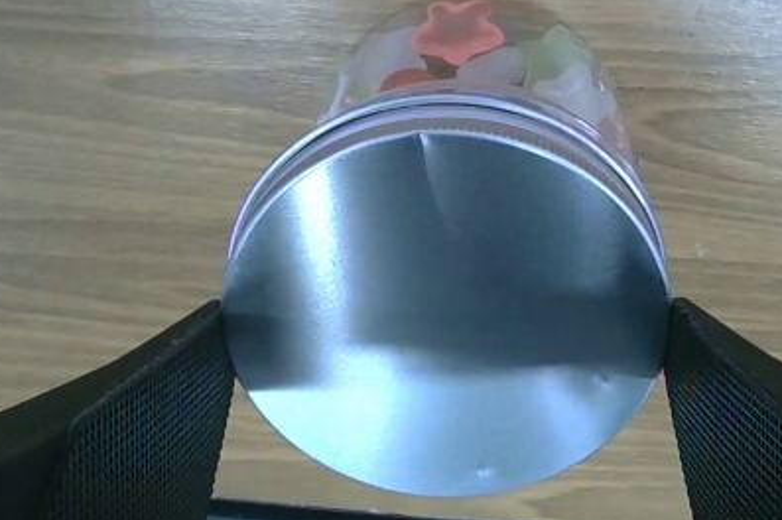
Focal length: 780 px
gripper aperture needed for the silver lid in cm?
Around 7.7 centimetres
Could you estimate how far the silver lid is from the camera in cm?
Around 13.1 centimetres
